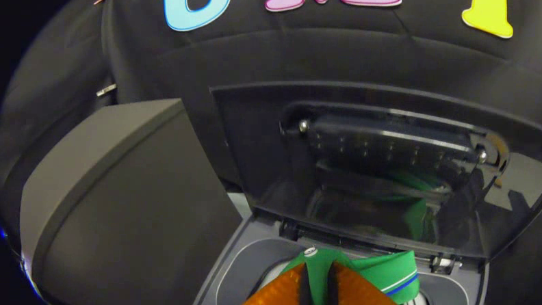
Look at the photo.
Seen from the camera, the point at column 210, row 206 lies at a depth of 32 centimeters.
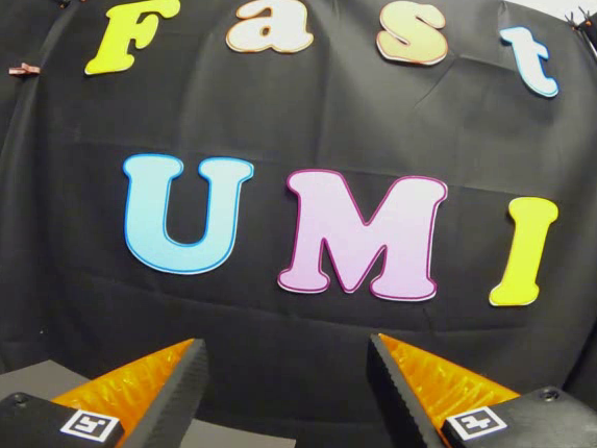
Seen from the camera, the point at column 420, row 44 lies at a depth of 72 centimeters.
